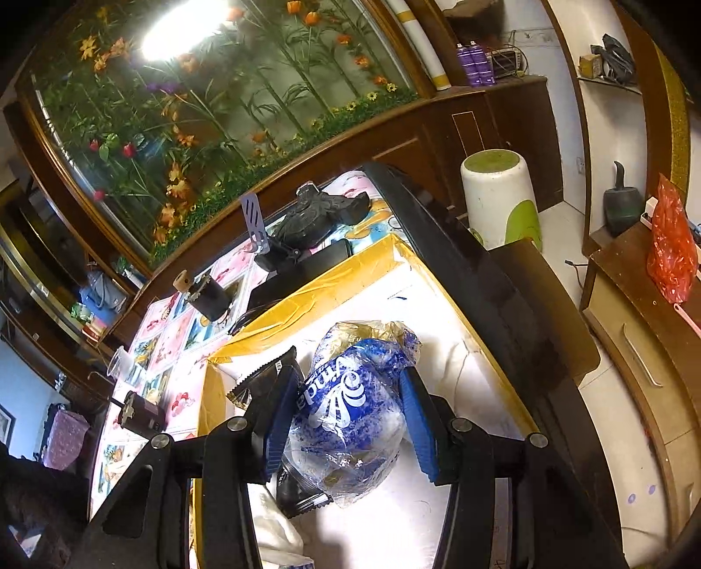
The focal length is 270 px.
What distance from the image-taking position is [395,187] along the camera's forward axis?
0.392 meters

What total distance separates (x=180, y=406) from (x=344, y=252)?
0.311 meters

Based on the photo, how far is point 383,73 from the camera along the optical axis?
0.879 meters

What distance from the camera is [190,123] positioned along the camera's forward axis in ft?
2.940

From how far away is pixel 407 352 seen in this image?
124mm

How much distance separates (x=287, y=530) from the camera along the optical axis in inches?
4.49

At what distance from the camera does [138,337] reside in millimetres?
582

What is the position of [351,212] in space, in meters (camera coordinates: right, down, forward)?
(0.008, -0.127, 0.364)

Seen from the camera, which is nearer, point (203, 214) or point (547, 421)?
point (547, 421)

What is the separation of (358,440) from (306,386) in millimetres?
32

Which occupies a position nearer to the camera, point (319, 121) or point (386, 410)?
point (386, 410)

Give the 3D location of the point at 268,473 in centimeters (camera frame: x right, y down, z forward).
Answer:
(-2.2, 4.9, 6.3)

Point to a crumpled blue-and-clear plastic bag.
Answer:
[350,416]

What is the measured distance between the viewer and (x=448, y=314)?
181 millimetres

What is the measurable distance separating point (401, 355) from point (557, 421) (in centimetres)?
10.6

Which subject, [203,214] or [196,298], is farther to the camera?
[203,214]

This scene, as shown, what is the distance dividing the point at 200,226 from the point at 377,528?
1.461 m

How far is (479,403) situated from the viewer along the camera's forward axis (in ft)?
0.445
